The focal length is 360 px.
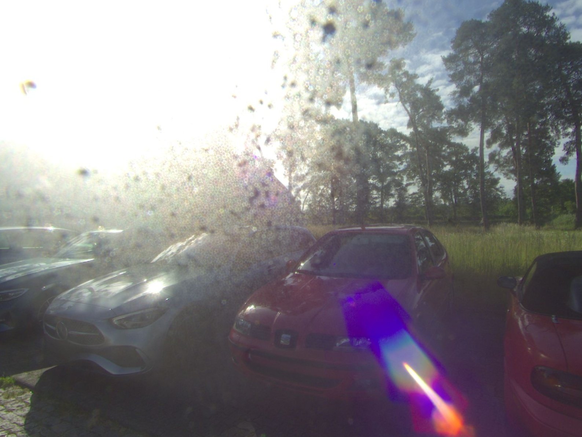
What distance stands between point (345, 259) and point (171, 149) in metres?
23.2

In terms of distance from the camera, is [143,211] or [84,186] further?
[143,211]

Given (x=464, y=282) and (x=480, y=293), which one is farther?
(x=464, y=282)

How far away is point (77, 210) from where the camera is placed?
184 feet

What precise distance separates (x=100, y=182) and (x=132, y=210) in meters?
33.3

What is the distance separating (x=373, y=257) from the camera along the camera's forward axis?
5642 millimetres

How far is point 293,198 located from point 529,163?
31.7 m

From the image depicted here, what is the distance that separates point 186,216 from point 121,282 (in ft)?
74.6

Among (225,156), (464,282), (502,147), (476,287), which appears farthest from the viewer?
(502,147)

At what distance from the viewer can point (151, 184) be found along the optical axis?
2715 cm

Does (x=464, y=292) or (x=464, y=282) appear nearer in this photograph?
(x=464, y=292)

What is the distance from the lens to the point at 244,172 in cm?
1206

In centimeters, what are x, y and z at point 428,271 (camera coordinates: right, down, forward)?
(140, 51, 361)

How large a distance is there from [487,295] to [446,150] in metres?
51.5

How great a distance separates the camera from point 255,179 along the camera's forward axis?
15521 mm

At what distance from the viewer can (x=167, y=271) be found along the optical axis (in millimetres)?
4426

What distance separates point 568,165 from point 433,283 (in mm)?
41591

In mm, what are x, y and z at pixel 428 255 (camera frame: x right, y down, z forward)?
(1646, 428, 4242)

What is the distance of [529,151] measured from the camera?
37.9 m

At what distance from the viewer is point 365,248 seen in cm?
494

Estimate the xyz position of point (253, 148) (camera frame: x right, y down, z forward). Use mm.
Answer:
(-1318, -2391, 12937)

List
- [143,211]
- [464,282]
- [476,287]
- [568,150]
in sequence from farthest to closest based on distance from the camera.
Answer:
[143,211]
[568,150]
[464,282]
[476,287]

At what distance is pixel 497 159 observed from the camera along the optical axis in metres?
46.8
